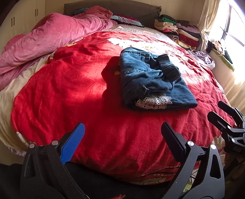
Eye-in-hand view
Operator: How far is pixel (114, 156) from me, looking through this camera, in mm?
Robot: 127
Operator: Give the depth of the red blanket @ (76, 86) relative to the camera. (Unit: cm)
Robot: 18.7
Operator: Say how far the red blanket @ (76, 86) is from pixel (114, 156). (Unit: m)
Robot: 0.158
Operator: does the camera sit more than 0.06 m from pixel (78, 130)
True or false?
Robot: True.
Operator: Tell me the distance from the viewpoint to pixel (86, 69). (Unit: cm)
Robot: 23.1
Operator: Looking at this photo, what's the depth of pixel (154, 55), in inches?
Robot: 9.6
